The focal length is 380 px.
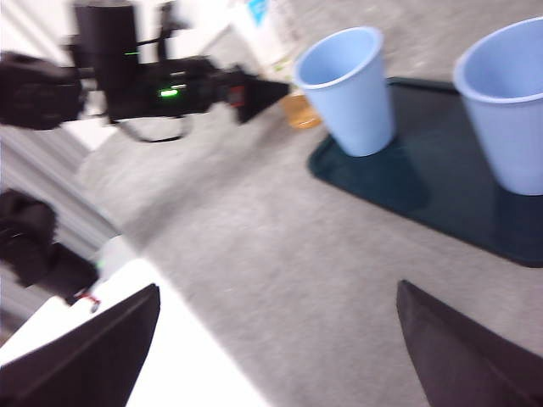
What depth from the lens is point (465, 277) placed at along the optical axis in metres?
0.285

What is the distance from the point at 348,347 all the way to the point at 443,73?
31.8 cm

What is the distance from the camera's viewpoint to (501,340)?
0.085 meters

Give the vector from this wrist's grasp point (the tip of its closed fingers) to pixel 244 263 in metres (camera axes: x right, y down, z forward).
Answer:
(-0.036, 0.035, 0.279)

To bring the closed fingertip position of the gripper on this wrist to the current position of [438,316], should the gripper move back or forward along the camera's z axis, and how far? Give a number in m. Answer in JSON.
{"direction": "back", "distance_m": 0.027}

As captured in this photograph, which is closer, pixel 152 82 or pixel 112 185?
pixel 152 82

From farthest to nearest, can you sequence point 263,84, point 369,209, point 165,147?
point 165,147
point 263,84
point 369,209

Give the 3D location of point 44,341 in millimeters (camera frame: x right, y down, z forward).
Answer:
(-291, 174, 478)

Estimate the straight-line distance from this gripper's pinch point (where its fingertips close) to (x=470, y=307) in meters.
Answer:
0.205

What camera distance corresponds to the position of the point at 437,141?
0.373 metres

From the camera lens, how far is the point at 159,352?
1.257 feet

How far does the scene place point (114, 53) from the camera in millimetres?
357

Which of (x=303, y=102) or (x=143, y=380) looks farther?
(x=303, y=102)

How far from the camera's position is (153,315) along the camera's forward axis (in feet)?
0.381

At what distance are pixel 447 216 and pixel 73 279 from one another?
1.407 feet

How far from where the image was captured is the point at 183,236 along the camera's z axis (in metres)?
0.479

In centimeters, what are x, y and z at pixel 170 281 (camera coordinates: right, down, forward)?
(-12.4, 9.1, 44.1)

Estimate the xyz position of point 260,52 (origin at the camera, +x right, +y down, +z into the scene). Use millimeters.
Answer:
(-19, -166, 423)

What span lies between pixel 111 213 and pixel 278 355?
402 mm

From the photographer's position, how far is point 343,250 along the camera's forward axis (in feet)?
1.156

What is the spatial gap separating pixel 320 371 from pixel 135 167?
502mm

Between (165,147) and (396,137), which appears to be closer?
(396,137)

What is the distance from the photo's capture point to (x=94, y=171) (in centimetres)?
73.5

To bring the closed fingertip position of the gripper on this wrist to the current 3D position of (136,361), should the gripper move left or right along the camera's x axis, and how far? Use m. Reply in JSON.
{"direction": "left", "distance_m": 0.040}

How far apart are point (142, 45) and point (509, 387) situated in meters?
0.392

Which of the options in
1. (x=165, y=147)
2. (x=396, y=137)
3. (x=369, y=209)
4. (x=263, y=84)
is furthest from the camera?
(x=165, y=147)

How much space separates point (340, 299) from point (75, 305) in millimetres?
355
